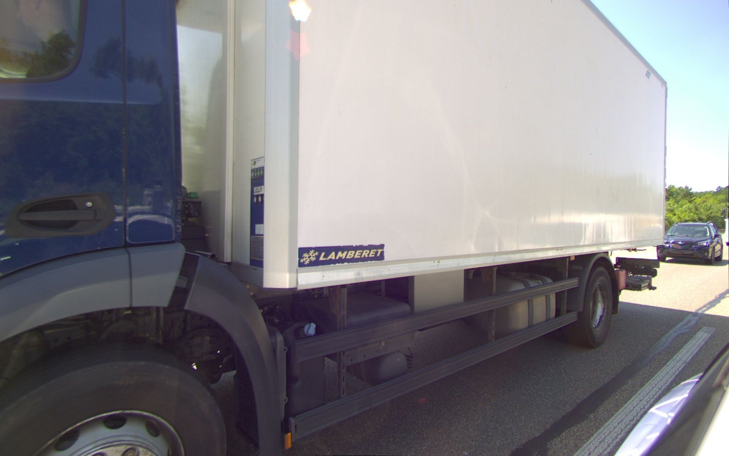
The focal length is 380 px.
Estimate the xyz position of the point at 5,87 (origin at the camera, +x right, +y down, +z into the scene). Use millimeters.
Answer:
(-1212, -450, 1291)

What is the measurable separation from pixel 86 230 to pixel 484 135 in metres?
2.58

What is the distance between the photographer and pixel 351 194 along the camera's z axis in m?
2.06

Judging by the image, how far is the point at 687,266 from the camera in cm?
1374

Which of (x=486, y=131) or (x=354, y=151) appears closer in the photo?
(x=354, y=151)

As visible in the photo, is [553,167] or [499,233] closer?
[499,233]

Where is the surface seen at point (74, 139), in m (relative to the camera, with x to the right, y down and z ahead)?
(-1.05, -0.30, 1.39)

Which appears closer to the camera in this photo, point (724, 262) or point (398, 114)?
point (398, 114)

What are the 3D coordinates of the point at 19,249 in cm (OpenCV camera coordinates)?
(-116, 9, 128)

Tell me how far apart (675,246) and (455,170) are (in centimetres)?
1783

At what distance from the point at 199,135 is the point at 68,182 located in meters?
0.51

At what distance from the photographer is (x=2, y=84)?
51.0 inches

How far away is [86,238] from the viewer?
140cm

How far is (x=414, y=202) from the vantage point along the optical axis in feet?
7.56

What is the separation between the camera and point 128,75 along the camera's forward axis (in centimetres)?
143

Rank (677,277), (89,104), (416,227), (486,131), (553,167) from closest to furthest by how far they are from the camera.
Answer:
(89,104), (416,227), (486,131), (553,167), (677,277)

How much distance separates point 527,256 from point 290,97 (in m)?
2.44

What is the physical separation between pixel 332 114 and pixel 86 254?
3.80ft

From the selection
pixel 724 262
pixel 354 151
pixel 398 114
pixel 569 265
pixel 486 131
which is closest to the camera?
pixel 354 151

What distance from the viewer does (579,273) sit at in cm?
449

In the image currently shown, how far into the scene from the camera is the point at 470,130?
2.78 meters

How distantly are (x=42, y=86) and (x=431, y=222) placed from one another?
2.06 meters

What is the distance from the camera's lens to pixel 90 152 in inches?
55.6
